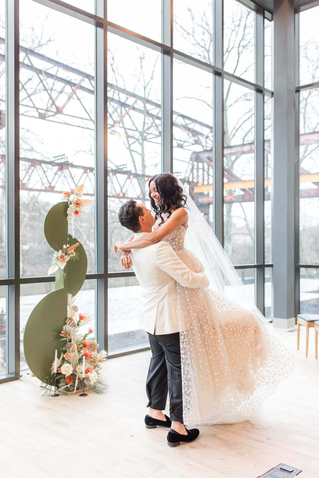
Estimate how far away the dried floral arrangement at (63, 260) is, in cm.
351.6
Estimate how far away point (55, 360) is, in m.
3.354
